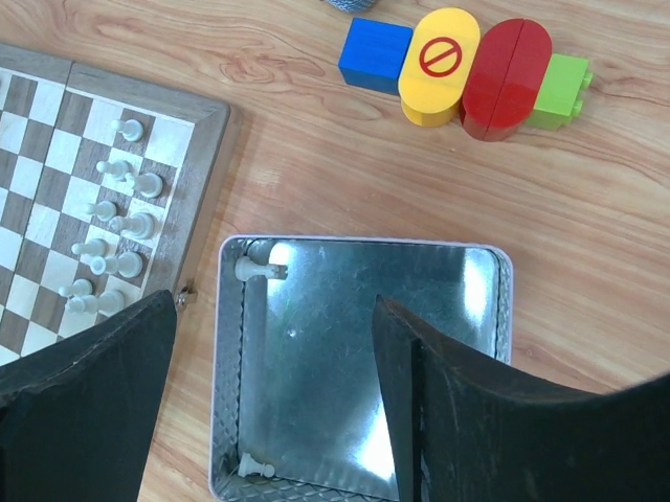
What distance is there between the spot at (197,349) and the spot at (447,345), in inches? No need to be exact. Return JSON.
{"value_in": 11}

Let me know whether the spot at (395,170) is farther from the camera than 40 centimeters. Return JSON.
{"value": false}

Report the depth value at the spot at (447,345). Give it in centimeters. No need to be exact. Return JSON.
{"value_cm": 10}

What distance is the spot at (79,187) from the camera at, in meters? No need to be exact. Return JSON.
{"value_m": 0.33}

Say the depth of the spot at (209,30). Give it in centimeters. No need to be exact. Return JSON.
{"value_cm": 33}

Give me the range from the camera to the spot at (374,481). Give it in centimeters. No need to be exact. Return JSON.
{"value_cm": 30}

